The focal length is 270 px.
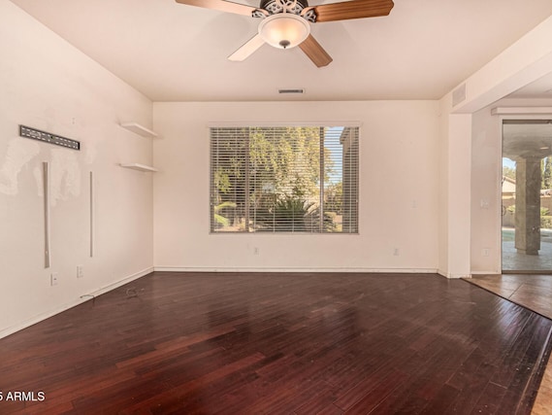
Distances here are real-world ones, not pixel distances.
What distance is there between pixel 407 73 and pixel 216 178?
3187 mm

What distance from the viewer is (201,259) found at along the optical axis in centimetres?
458

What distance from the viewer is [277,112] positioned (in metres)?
4.49

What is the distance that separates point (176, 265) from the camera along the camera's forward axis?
15.1 feet

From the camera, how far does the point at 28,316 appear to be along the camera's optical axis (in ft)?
8.35

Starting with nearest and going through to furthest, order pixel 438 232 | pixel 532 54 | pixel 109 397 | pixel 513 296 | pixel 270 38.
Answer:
pixel 109 397, pixel 270 38, pixel 532 54, pixel 513 296, pixel 438 232

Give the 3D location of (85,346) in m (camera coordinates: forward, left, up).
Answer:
(2.18, 1.48, -1.08)

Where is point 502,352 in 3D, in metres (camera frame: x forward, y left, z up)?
(2.00, -1.72, -1.10)

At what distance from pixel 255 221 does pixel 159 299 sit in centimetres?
191

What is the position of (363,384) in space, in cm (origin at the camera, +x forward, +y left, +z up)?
(166, -54, -109)

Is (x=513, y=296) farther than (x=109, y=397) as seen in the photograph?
Yes

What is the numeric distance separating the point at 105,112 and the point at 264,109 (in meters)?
2.24

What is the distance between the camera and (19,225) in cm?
246

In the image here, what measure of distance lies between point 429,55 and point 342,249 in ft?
9.44

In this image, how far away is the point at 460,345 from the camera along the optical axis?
2102 mm

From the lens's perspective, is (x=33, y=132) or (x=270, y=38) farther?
(x=33, y=132)

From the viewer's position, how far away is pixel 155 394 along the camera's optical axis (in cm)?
161

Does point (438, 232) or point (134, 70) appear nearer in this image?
point (134, 70)

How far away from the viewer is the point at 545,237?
4259 millimetres

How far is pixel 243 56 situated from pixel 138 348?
263 cm

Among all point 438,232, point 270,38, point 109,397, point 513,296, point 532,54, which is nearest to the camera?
point 109,397

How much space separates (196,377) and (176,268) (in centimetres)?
308

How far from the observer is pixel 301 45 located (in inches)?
90.6
